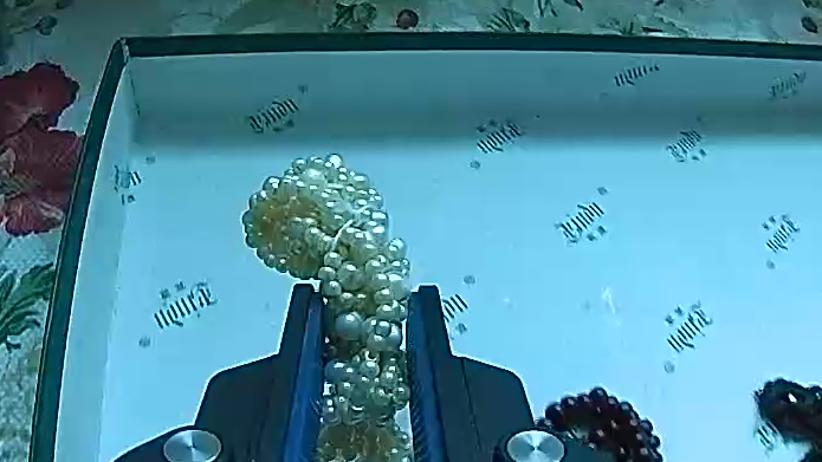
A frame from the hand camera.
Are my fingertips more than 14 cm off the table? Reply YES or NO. NO
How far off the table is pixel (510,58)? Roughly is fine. Its height is 3 cm.
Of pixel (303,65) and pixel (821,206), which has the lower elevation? It's pixel (821,206).
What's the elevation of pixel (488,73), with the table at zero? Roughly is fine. It's 2 cm up.
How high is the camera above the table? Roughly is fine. It's 18 cm up.
